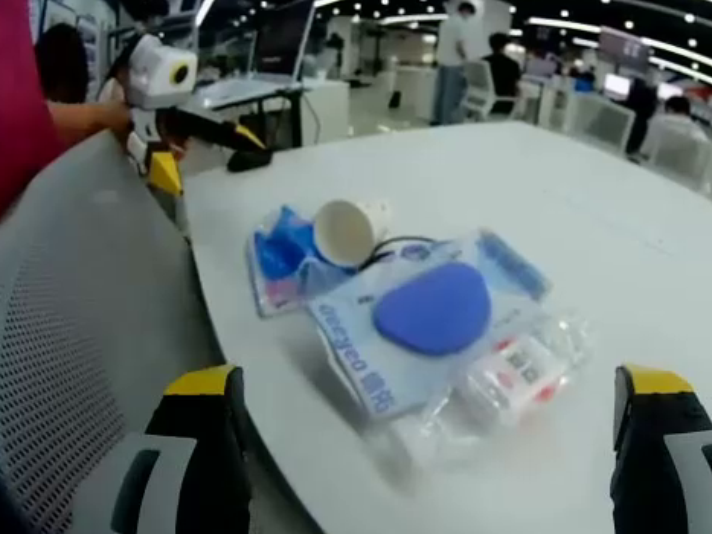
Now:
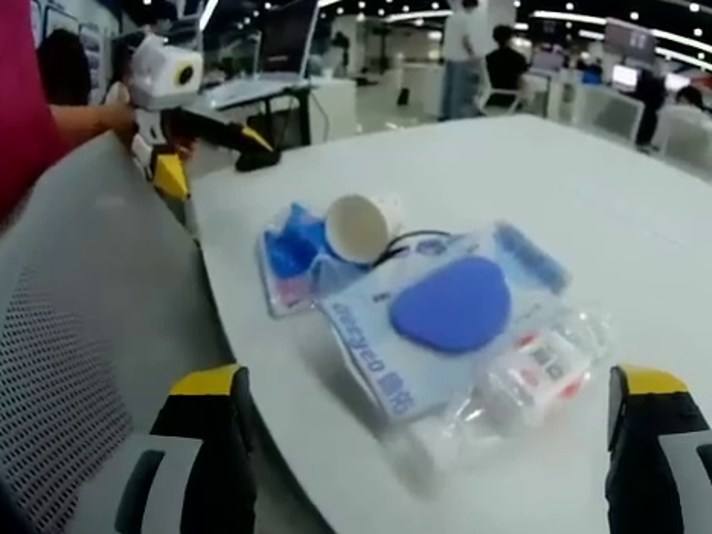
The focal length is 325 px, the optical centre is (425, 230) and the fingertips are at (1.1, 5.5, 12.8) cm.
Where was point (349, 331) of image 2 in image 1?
[334, 332]
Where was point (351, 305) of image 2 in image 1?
[336, 307]
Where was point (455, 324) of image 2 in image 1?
[436, 327]
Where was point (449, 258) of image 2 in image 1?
[432, 263]
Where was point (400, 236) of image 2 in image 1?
[385, 241]
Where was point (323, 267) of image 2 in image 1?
[311, 270]
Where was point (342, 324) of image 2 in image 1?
[327, 324]
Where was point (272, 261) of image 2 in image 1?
[261, 263]
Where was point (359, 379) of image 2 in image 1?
[342, 378]
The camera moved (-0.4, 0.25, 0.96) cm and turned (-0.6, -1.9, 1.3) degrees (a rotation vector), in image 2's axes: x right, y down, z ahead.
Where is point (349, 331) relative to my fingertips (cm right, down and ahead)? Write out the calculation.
In image 1: (334, 332)
Lens distortion: small
With the camera's turn undone = (334, 332) rotated by (0.6, 1.9, -1.3) degrees = (348, 329)
Disparity in y = 329 - 331 = -2 px, too small to triangulate
Estimated depth ~ 21.1 cm
Right of the camera ~ -5.2 cm
Down from the camera ~ 6.9 cm
Offset = (right, down, depth) - fingertips = (-5.2, 6.9, 21.1) - (1.1, 5.5, 12.8) = (-6.3, 1.4, 8.3) cm
Would closing now pinch that exact spot? no
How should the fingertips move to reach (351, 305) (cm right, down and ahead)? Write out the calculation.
In image 1: (336, 307)
Lens distortion: small
With the camera's turn undone = (336, 307) rotated by (0.6, 1.9, -1.3) degrees = (349, 305)
Disparity in x = 349 - 351 = -2 px, too small to triangulate
Estimated depth ~ 23.2 cm
Right of the camera ~ -5.5 cm
Down from the camera ~ 5.6 cm
Offset = (right, down, depth) - fingertips = (-5.5, 5.6, 23.2) - (1.1, 5.5, 12.8) = (-6.6, 0.1, 10.4) cm
Would closing now pinch that exact spot? no
